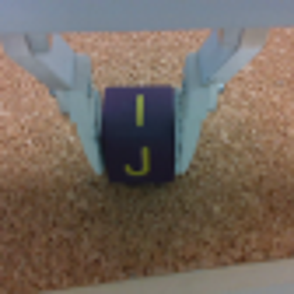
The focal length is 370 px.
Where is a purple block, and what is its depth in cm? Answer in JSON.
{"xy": [138, 134], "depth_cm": 17.0}
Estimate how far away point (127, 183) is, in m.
0.20
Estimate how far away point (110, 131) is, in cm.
17.1
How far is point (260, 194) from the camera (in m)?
0.20
